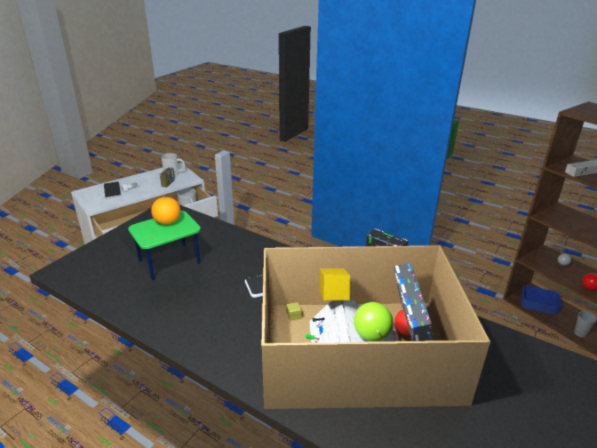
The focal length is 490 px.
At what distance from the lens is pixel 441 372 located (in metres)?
0.907

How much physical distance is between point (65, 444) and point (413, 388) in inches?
59.69

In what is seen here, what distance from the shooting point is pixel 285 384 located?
907 mm

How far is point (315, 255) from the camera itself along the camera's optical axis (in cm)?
111.9

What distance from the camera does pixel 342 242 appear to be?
9.713 ft

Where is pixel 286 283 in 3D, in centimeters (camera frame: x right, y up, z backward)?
(-2.8, -14.0, -115.8)

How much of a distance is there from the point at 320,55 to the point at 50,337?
1916 mm

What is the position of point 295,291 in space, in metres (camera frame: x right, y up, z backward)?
(-0.008, -0.161, -1.171)

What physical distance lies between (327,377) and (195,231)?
0.556 metres

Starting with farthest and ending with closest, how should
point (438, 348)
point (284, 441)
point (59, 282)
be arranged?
point (284, 441)
point (59, 282)
point (438, 348)

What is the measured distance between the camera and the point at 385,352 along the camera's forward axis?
0.874 m

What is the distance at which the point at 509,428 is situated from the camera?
0.920 meters

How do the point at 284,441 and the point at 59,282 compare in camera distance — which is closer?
the point at 59,282

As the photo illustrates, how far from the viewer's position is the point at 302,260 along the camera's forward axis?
1.126 metres

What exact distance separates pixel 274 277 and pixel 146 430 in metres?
1.139

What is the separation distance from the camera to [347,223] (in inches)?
113.20

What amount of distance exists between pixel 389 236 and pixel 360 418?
424 millimetres

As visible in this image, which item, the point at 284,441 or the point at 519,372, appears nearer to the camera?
the point at 519,372

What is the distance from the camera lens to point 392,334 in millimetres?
1041

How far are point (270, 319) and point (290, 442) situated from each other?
3.069 feet

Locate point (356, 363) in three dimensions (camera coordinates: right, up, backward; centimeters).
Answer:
(10.4, -25.0, -88.5)

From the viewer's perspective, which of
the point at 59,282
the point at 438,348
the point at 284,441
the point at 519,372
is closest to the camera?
the point at 438,348
